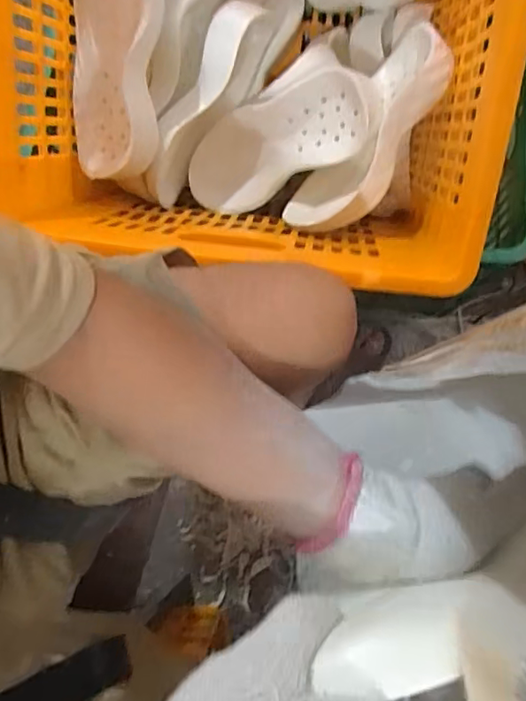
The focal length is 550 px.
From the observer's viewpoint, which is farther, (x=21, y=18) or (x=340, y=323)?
(x=21, y=18)

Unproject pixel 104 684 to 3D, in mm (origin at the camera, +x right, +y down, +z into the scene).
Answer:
(-123, 262, 469)

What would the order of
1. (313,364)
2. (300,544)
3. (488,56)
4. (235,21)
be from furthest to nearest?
(235,21), (488,56), (313,364), (300,544)

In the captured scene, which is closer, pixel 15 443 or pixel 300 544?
pixel 300 544

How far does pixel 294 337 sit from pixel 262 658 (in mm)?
184

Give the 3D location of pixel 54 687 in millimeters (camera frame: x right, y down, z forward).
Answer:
(-152, 245, 437)

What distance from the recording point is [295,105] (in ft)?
2.025

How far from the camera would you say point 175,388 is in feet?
1.090

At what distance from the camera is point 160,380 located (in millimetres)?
333

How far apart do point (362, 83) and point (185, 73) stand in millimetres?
216

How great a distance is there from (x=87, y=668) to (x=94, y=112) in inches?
21.65

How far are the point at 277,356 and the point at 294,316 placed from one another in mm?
31

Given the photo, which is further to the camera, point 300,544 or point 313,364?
point 313,364

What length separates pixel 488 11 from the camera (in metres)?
0.477

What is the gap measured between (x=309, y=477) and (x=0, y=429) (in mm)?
224

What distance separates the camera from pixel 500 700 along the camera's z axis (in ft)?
0.679

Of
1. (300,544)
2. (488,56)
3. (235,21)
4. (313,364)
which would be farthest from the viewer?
(235,21)

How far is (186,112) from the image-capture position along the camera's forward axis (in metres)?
0.607

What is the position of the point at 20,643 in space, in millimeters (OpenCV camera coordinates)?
(-168, 203, 416)

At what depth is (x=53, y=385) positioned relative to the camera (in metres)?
0.361

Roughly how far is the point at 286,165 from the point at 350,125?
9.6 centimetres

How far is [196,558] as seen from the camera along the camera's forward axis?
39.05 inches

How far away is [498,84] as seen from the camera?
44.8cm
